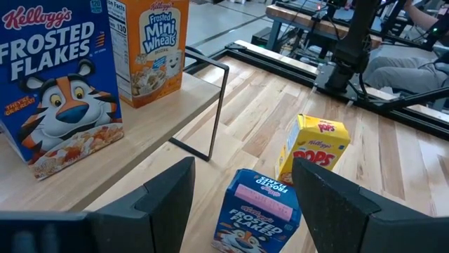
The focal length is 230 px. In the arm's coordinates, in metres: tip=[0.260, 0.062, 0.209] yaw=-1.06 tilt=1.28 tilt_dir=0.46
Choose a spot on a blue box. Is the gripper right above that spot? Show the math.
Blue box: at (256, 211)
Spot straight below the gripper: below the picture
Gap right in the picture ≈ 0.036 m
Gap up in the picture ≈ 0.048 m
Picture right, in the arm's axes = (cos(yaw), sin(yaw)) = (cos(-1.06), sin(-1.06)) = (0.489, -0.872)
Picture up, in the arm's axes = (-sin(yaw), cos(yaw)) = (0.872, 0.489)
Move = gap right × picture right + gap up × picture up = 0.036 × (0.489, -0.872) + 0.048 × (0.872, 0.489) = (0.059, -0.008) m
New position = tip + move = (0.260, 0.062) + (0.059, -0.008) = (0.319, 0.054) m
Length of the move = √(0.059² + (-0.008)²) = 0.060 m
Lined up (within 0.02 m)? 0.060 ≥ 0.02, so no
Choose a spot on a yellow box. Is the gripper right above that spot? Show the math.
Yellow box: at (316, 148)
Spot straight below the gripper: below the picture
Gap right in the picture ≈ 0.143 m
Gap up in the picture ≈ 0.171 m
Picture right, in the arm's axes = (cos(yaw), sin(yaw)) = (cos(-1.06), sin(-1.06)) = (0.489, -0.872)
Picture up, in the arm's axes = (-sin(yaw), cos(yaw)) = (0.872, 0.489)
Move = gap right × picture right + gap up × picture up = 0.143 × (0.489, -0.872) + 0.171 × (0.872, 0.489) = (0.219, -0.041) m
New position = tip + move = (0.260, 0.062) + (0.219, -0.041) = (0.479, 0.021) m
Length of the move = √(0.219² + (-0.041)²) = 0.223 m
Lined up (within 0.02 m)? 0.223 ≥ 0.02, so no
